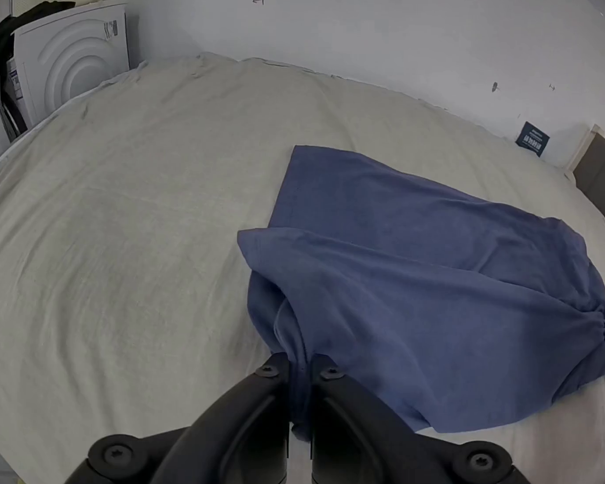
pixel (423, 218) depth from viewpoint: 10.8 inches.
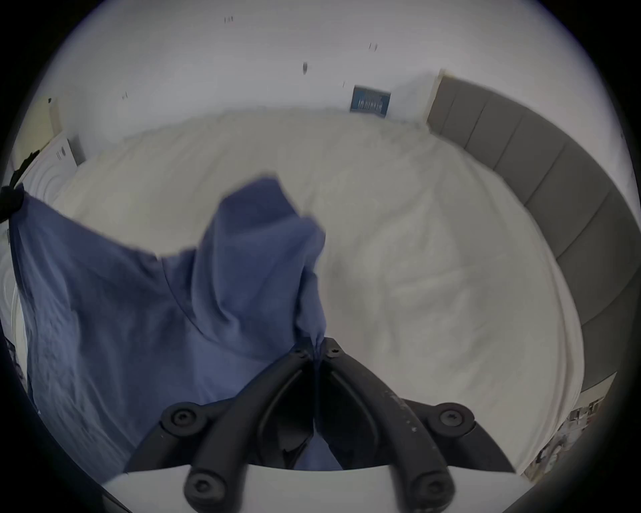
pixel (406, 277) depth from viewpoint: 7.2 inches.
